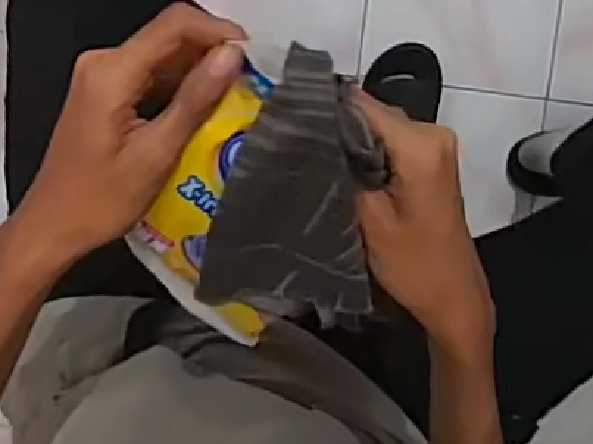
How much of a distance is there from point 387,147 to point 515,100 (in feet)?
2.694

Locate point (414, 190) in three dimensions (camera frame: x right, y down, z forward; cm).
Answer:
(6.2, -1.7, 43.9)

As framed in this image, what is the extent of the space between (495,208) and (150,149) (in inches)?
34.57

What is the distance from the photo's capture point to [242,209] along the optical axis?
436mm

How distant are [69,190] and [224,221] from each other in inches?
3.20

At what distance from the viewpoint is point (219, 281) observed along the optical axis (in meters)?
0.477

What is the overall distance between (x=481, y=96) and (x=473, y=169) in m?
0.109

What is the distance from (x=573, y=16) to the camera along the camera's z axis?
1234 mm

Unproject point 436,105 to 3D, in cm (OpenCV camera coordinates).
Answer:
(20.2, -16.9, 119.8)

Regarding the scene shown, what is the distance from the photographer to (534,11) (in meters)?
1.276

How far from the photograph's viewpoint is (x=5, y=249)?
1.480 feet

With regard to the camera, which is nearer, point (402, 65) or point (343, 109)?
point (343, 109)

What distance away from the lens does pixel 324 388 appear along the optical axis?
2.196 feet

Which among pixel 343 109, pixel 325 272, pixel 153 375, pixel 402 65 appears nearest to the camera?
pixel 343 109

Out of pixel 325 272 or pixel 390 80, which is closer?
pixel 325 272

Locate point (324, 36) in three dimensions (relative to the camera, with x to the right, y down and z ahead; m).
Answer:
(0.042, -0.278, 1.233)

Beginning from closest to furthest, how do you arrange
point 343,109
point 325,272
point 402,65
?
1. point 343,109
2. point 325,272
3. point 402,65

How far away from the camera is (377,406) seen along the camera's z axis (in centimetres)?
67.9

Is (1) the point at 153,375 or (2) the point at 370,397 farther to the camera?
(2) the point at 370,397

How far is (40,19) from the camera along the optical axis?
0.807 m

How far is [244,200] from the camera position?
431 millimetres

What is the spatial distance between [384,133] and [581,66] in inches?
35.53

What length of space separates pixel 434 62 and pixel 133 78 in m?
0.836
